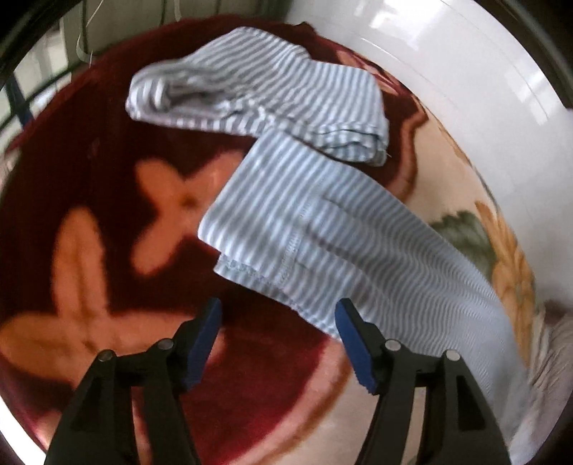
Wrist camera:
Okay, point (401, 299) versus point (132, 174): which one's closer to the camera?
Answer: Point (132, 174).
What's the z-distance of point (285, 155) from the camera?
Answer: 0.140 metres.
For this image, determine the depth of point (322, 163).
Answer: 0.143 metres.
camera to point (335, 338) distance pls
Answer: 0.132 metres.
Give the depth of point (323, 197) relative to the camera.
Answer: 0.143 metres.
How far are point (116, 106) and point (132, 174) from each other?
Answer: 0.085 metres.
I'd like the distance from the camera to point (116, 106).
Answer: 0.127 metres.
